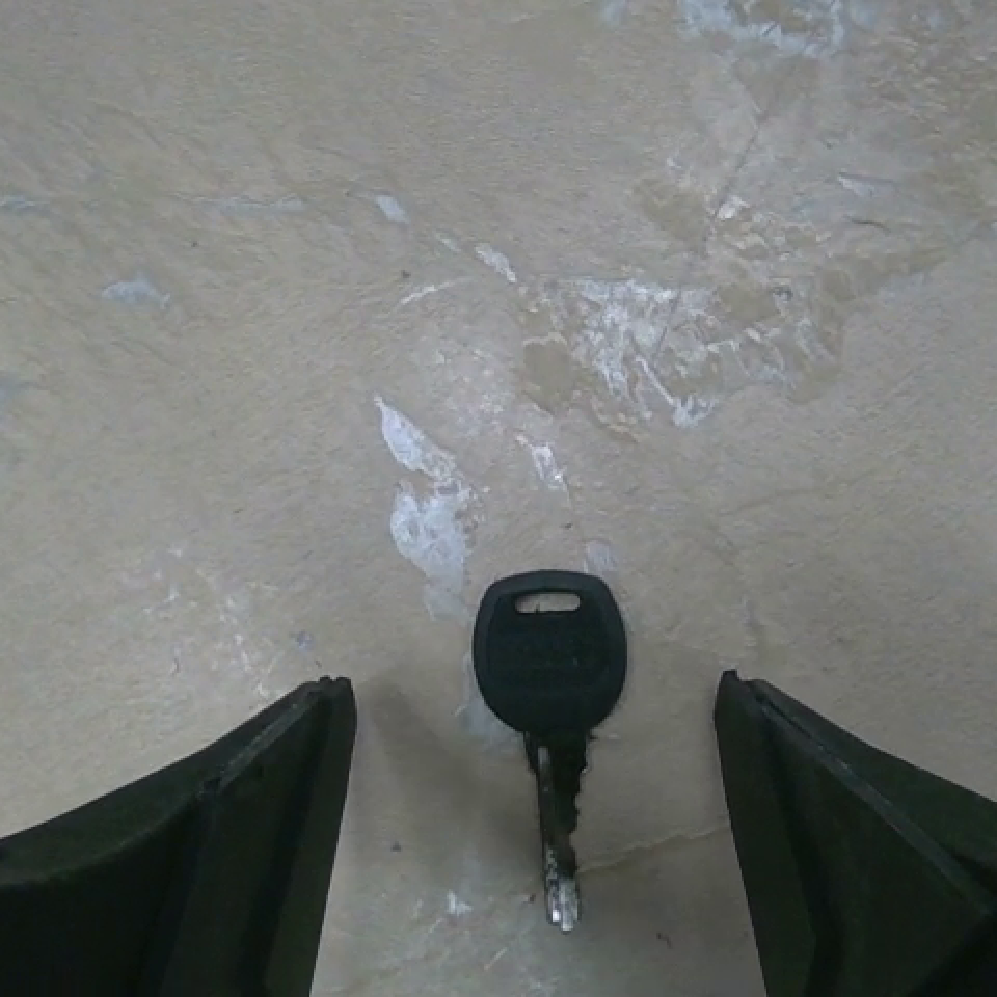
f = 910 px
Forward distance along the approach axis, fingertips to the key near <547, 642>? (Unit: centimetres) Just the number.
0.8
